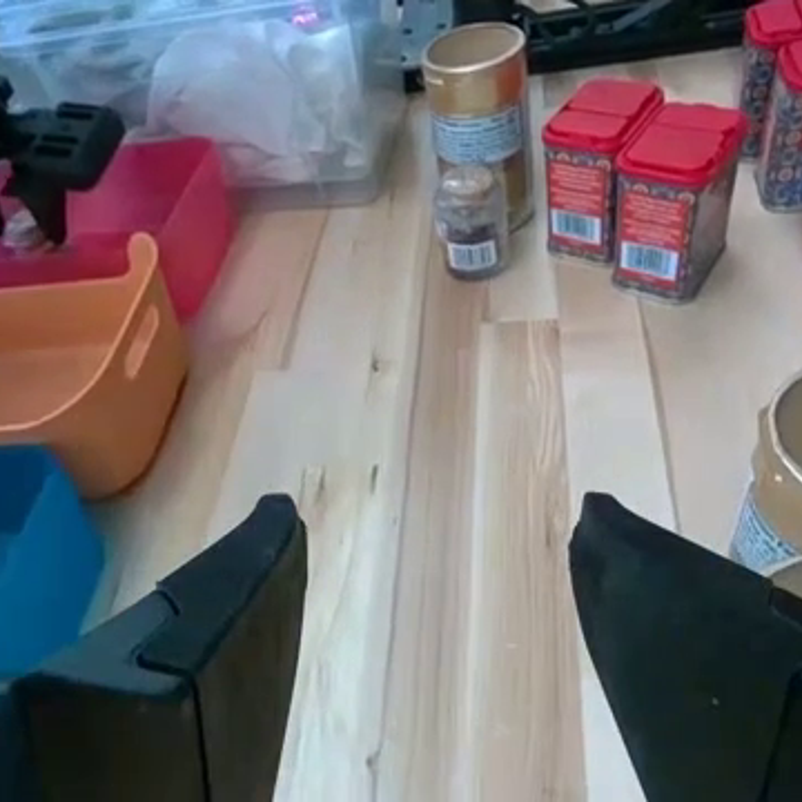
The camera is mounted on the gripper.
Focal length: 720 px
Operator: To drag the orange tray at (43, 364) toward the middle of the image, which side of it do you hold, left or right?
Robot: right
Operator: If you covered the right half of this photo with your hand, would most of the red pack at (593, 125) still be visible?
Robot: no
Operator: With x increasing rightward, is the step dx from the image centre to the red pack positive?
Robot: yes
